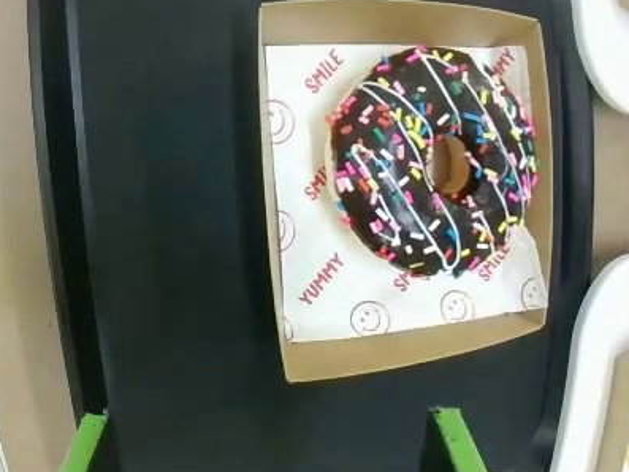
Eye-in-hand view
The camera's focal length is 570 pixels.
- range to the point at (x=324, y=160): 9.4 in
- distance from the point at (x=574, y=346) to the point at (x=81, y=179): 10.3 in
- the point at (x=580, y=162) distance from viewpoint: 11.2 in
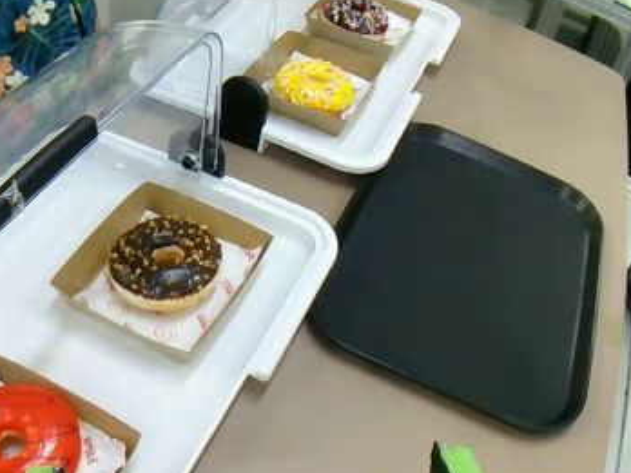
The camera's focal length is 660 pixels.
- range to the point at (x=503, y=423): 20.1 in
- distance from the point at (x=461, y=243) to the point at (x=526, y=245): 3.1 in
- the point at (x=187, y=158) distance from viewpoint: 22.9 in
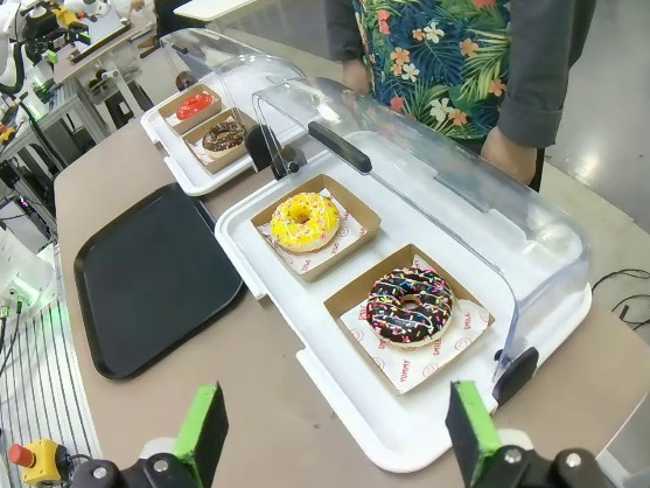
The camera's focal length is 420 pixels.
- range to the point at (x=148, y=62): 142.4 in
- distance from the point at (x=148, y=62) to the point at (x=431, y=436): 166.0 in
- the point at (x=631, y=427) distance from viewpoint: 35.9 in
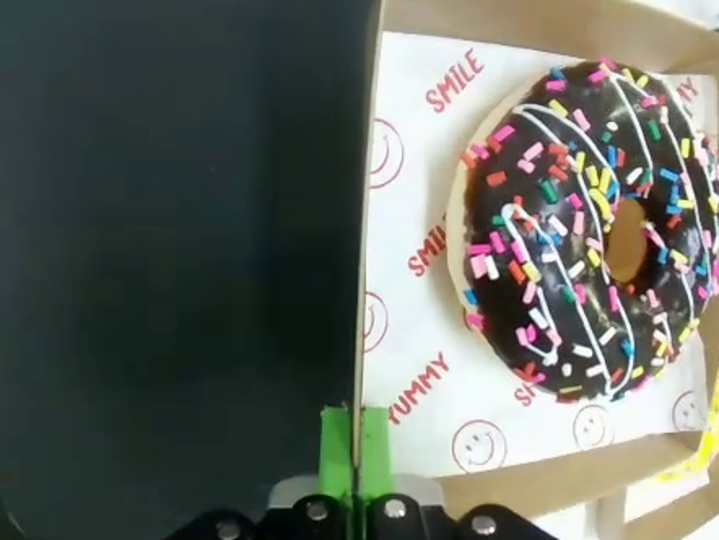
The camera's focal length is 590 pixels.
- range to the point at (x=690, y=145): 5.1 in
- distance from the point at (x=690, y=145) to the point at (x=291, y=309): 6.4 in
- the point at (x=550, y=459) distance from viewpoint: 6.4 in
